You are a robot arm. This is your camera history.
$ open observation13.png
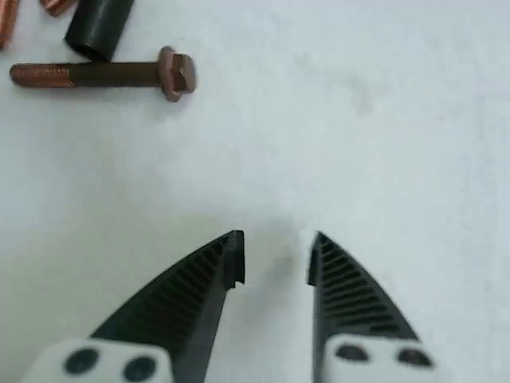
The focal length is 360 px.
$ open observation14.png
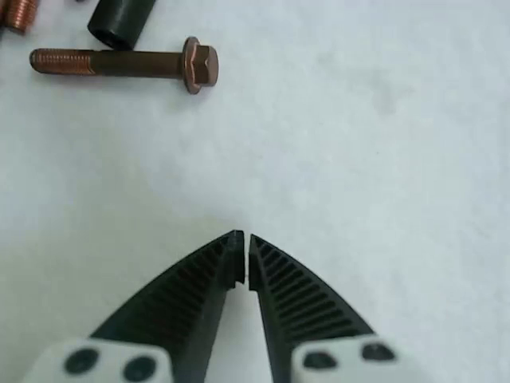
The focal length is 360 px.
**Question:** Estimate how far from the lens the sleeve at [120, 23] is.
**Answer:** 5.3 in

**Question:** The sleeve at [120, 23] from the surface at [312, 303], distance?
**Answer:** 4.7 in

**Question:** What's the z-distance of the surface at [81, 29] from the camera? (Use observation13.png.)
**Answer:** 5.8 in

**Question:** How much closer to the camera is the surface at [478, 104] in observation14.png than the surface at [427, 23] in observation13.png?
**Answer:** 0.9 in

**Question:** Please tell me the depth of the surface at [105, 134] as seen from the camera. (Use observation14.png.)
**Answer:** 5.7 in

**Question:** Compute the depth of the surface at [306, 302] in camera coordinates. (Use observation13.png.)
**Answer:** 6.2 in

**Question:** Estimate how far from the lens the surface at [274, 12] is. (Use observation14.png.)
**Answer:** 5.8 in

